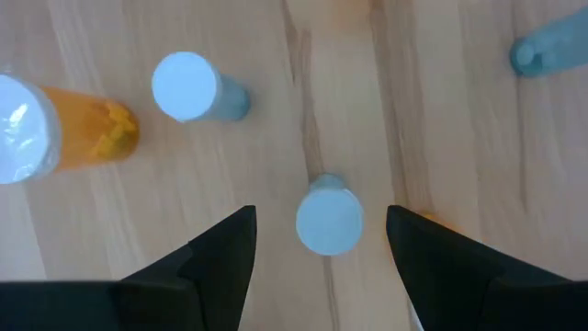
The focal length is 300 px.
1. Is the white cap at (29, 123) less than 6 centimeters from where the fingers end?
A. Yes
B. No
B.
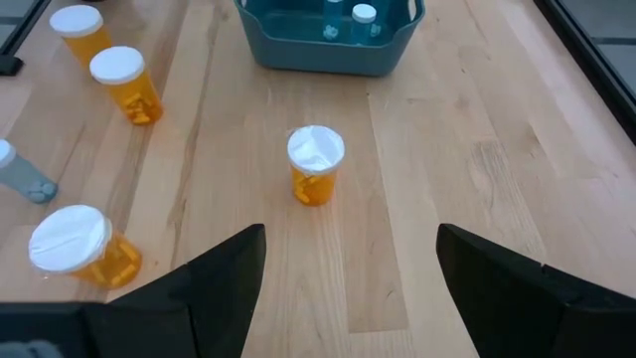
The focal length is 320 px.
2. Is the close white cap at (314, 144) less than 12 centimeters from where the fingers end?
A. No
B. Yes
A.
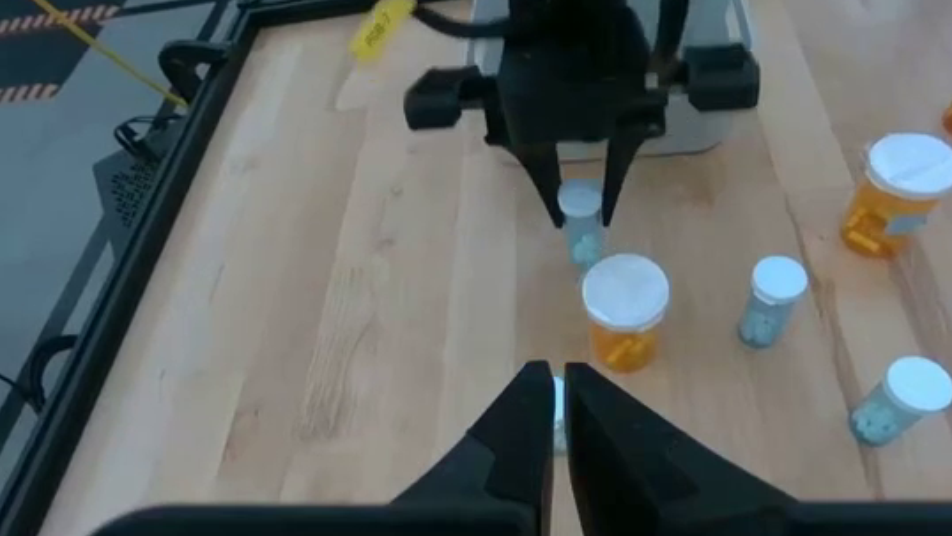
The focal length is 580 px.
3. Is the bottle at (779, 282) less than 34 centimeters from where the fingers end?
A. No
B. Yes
B.
